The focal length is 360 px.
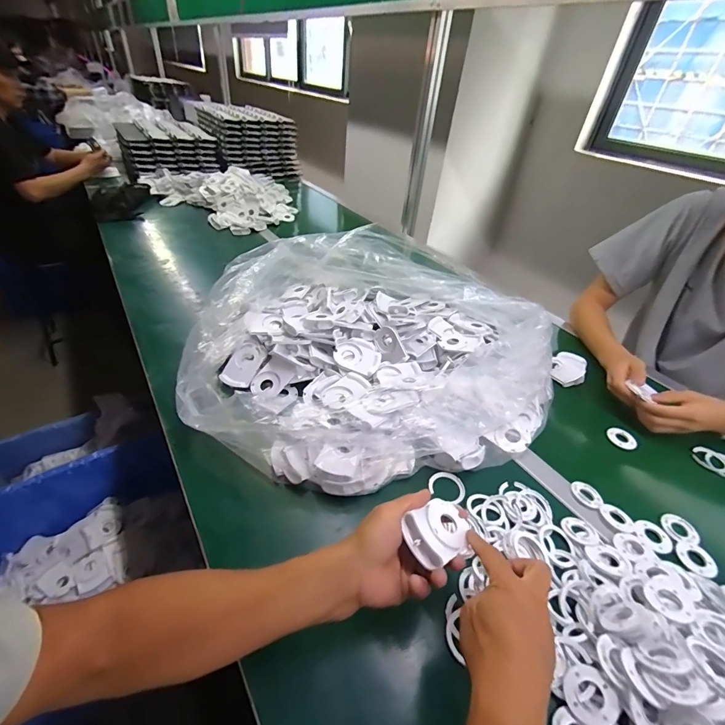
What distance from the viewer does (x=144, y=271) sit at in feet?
3.146

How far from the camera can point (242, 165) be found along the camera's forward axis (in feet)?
5.747

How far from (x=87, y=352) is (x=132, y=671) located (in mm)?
2247

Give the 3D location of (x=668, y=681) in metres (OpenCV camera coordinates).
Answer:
(0.275, 0.286, 0.326)

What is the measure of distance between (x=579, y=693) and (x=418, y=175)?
1.345m

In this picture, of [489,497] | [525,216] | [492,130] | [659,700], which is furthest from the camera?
[525,216]

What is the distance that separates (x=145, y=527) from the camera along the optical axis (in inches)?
34.06

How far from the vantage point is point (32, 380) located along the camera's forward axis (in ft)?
6.282

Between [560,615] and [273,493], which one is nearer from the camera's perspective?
[560,615]

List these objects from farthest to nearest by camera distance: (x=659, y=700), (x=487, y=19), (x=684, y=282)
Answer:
(x=487, y=19) → (x=684, y=282) → (x=659, y=700)

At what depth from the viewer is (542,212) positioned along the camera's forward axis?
1757 millimetres

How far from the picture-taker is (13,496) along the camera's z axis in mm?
770

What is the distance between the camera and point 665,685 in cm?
32.1

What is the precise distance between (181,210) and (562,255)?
173.2cm

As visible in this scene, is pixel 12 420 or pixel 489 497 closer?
pixel 489 497

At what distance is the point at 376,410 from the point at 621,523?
370 millimetres

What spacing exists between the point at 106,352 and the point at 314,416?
2059 millimetres

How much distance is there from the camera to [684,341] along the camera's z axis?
77.4 cm

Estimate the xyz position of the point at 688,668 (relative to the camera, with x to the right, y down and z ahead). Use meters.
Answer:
(0.291, 0.272, 0.324)

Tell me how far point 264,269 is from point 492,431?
58.2 cm

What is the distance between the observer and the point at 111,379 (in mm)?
2113

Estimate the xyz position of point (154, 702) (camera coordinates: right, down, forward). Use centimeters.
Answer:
(-25.1, 41.0, 43.9)
